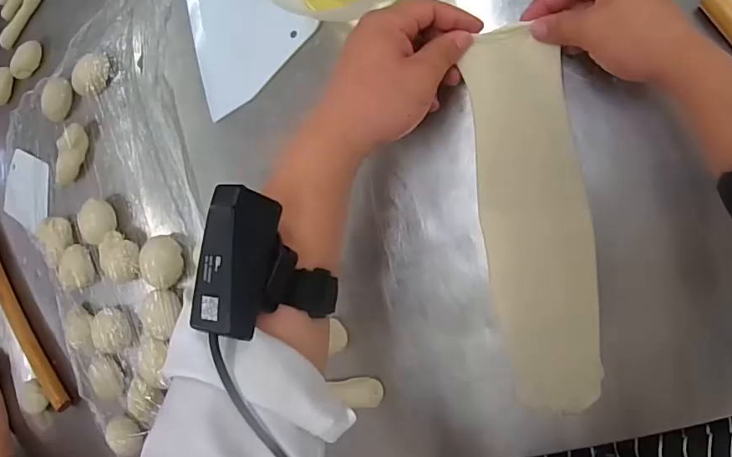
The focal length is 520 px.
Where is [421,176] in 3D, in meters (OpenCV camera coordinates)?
(0.042, -0.039, 0.390)

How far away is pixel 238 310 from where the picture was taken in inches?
9.23

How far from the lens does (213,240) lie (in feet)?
0.79

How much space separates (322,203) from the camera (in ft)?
0.95

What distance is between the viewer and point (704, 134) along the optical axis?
235mm

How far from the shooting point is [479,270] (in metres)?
0.37

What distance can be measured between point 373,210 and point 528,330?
15.1 cm

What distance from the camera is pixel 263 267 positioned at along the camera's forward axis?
248mm

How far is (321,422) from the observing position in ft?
0.86

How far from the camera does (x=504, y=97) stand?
0.34 metres

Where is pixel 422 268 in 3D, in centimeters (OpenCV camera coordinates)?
(4.3, 3.0, 39.0)

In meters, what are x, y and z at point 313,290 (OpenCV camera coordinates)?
(-0.030, 0.034, 0.286)

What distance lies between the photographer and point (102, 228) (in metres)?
0.47
